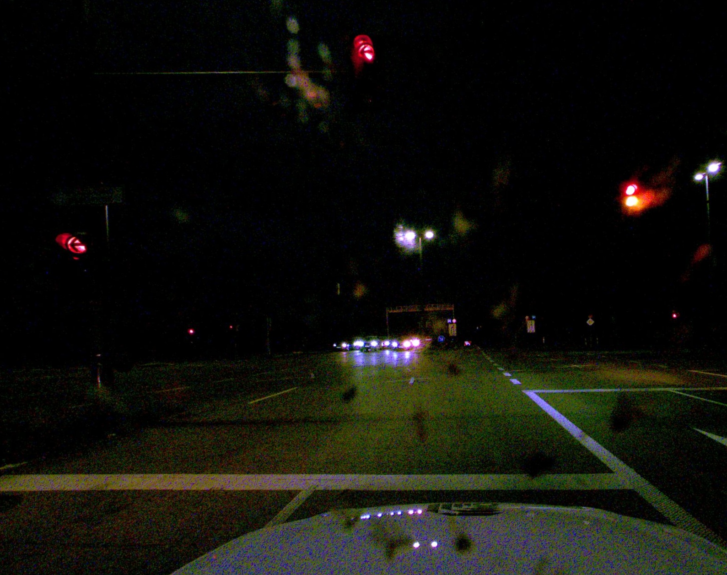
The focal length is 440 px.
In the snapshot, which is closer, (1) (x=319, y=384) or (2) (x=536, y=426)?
(2) (x=536, y=426)

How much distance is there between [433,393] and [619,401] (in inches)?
185

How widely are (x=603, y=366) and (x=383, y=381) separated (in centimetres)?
1050

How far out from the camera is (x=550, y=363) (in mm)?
21894

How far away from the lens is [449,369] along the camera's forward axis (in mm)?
20219

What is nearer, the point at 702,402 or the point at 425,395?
the point at 702,402

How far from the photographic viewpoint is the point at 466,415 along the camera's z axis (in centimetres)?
810

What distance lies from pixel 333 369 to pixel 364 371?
10.1 ft

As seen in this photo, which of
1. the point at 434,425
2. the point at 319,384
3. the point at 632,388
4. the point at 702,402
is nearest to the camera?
the point at 434,425

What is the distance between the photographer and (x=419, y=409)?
8898 mm

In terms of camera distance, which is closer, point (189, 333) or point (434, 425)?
point (434, 425)

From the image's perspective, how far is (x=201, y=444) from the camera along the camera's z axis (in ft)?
22.8

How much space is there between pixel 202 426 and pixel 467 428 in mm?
4675

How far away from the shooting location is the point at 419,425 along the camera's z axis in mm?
7472

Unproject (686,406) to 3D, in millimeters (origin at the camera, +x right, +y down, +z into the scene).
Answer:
(6489, 2319, 7715)

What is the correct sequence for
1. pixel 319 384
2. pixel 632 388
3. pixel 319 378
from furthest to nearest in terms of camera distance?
pixel 319 378, pixel 319 384, pixel 632 388

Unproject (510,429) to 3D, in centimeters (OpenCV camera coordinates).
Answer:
(235, 224, 669)

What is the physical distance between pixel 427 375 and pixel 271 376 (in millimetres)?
6739

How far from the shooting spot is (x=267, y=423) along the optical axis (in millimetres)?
8284

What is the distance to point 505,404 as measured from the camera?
905 centimetres

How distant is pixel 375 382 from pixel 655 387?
881 centimetres

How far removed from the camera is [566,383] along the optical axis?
12.4m

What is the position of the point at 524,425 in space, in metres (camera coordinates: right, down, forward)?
(2.66, 2.26, 6.91)
